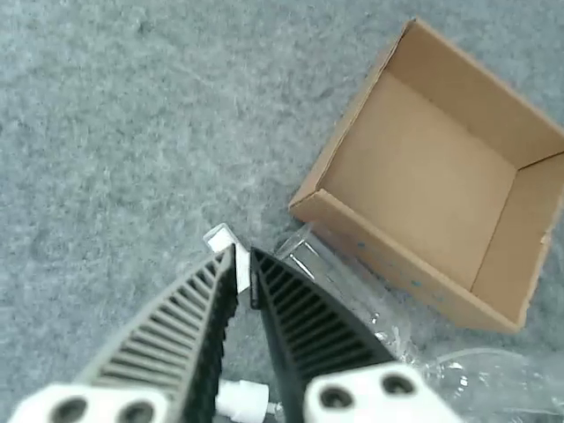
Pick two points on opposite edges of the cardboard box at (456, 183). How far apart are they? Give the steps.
Real size ≈ 16.2 cm
Edge pixels: (390, 280), (517, 96)
Apparent size = √((517 - 390)² + (280 - 96)²) = 224 px
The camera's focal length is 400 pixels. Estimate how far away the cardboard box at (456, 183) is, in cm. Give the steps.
Depth = focal length × real size / apparent size = 400 × 16.2 / 224 = 28.9 cm
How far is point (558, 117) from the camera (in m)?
0.356
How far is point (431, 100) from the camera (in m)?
0.323
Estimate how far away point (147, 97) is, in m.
0.266
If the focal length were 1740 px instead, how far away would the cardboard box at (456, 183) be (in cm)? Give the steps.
Depth = focal length × real size / apparent size = 1740 × 16.2 / 224 = 125.8 cm
